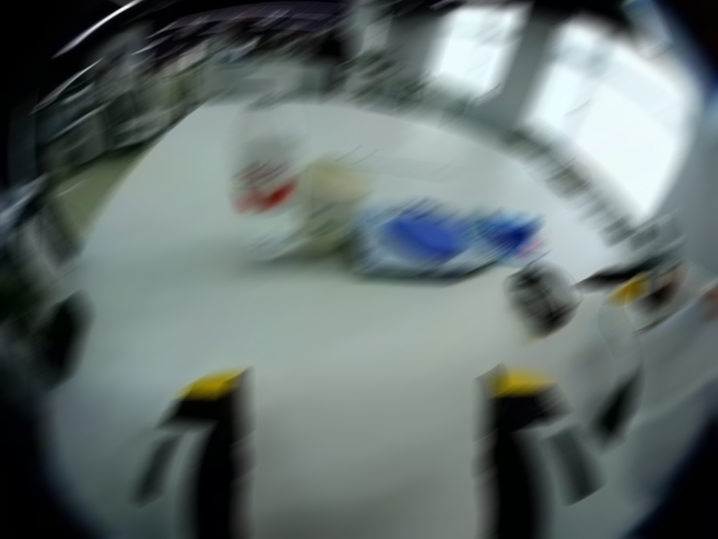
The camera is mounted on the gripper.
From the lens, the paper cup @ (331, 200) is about 200 mm away.
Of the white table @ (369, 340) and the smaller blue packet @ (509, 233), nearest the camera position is the white table.
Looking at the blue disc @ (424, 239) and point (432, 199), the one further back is point (432, 199).
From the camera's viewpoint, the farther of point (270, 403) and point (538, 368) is point (538, 368).
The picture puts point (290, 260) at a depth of 242 mm.
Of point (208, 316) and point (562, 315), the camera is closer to point (208, 316).
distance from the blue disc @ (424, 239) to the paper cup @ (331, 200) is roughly 136 mm
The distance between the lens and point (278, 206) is 192 mm.
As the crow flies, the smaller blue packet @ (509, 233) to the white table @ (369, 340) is 298 mm.
